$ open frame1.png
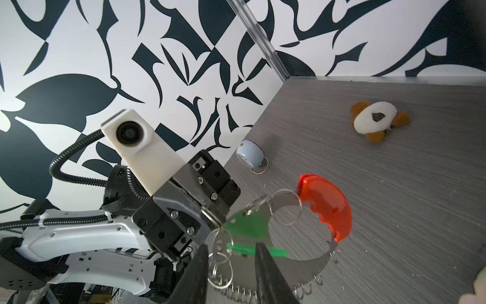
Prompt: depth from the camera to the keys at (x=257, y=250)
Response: 8.5 cm

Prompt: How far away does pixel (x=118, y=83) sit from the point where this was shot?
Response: 54.6 cm

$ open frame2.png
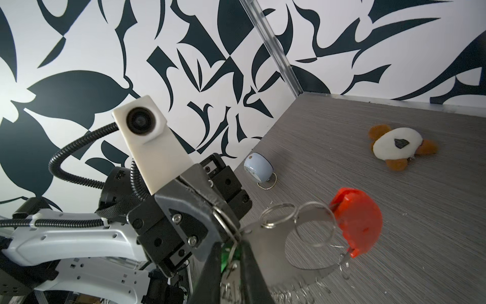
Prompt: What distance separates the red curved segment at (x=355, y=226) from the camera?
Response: 10.3 cm

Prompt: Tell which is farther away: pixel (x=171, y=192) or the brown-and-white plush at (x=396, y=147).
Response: The brown-and-white plush at (x=396, y=147)

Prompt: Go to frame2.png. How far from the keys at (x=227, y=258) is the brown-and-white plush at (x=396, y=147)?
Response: 41.0 cm

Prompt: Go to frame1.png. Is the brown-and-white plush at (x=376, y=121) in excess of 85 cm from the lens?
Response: No

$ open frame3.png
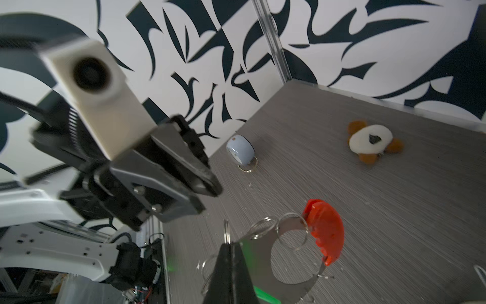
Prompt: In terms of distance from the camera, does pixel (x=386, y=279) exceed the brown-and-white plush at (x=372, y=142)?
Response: No

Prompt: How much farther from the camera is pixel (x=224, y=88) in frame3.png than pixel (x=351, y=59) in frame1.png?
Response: 19.5 cm

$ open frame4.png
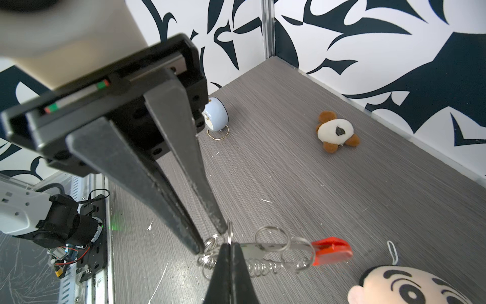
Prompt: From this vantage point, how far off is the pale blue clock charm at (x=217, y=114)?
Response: 45.4 cm

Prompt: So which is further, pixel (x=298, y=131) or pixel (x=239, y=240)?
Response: Pixel (x=298, y=131)

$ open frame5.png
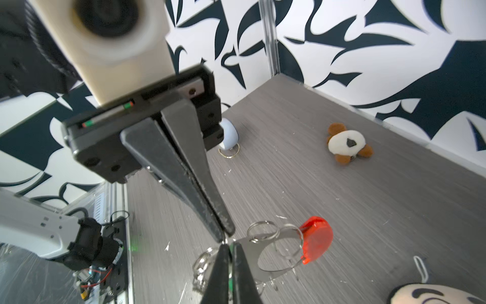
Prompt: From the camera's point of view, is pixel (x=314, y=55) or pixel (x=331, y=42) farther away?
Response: Pixel (x=314, y=55)

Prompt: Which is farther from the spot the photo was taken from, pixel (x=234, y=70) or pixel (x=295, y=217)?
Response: Pixel (x=234, y=70)

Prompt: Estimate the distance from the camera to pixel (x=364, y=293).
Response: 27.3 cm

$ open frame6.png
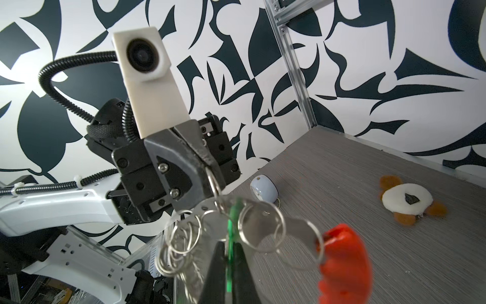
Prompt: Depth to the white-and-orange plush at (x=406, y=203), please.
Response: 33.4 cm

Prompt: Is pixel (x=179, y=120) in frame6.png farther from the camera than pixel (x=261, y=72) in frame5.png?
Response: No

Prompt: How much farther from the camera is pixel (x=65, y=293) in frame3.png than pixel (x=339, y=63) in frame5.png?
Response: 20.6 cm

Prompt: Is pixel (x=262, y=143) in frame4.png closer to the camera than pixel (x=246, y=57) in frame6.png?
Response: Yes

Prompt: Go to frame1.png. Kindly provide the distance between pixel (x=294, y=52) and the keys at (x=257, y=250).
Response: 69.4 cm

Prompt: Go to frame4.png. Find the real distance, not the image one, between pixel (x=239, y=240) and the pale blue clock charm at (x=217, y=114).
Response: 29.1 cm

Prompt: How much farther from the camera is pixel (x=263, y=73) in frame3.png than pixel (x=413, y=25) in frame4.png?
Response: 39.3 cm

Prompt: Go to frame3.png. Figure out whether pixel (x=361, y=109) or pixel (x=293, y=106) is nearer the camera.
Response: Pixel (x=361, y=109)

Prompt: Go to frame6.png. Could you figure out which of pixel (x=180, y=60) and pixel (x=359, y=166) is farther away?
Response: Pixel (x=180, y=60)

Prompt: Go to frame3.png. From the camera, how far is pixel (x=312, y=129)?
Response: 49.6 cm

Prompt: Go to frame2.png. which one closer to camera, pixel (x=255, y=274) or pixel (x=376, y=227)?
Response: Pixel (x=255, y=274)

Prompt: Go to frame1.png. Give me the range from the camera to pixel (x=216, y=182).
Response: 19.4 cm

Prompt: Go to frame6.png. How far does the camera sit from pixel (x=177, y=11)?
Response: 51.0 cm

